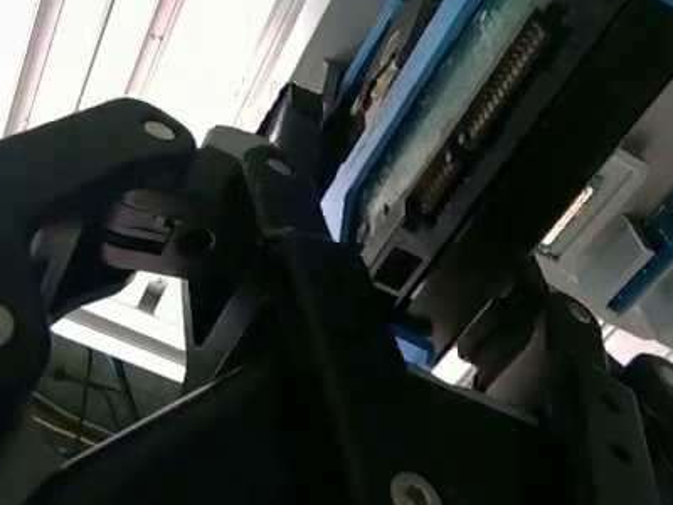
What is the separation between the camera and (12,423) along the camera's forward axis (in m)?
0.066

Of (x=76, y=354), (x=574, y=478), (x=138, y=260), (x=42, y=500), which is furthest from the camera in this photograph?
(x=76, y=354)

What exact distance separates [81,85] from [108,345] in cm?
13.8

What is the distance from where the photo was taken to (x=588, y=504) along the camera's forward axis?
0.248ft

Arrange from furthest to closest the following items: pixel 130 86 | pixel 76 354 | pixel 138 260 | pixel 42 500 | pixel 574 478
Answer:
pixel 76 354 > pixel 130 86 > pixel 138 260 > pixel 574 478 > pixel 42 500

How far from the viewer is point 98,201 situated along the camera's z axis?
8.9cm

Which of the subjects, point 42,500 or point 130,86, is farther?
point 130,86

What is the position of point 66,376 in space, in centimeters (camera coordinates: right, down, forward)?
(-61.6, 28.1, 154.6)

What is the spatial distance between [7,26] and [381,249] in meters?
0.212

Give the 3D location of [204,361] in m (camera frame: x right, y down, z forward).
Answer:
(-0.019, 0.016, 0.100)

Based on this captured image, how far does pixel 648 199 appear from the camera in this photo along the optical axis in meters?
0.270

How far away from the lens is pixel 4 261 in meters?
0.072

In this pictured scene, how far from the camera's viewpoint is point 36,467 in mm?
66

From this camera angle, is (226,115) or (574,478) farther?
(226,115)

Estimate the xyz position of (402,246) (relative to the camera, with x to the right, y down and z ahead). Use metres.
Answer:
(0.011, -0.001, 0.112)

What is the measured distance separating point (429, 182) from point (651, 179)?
0.193m

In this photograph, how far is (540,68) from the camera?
0.094 metres

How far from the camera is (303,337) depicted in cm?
8.1

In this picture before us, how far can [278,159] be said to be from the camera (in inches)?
4.60

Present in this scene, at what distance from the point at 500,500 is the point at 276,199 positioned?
53mm

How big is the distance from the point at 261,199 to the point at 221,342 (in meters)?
0.022

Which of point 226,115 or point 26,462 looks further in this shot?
point 226,115

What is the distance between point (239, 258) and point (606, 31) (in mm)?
64
